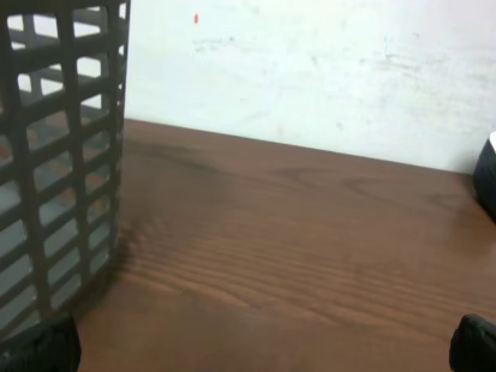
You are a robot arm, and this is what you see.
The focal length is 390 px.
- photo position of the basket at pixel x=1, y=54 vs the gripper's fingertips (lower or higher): higher
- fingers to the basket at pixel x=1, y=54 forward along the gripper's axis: 8.8 cm
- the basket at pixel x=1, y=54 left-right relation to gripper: left
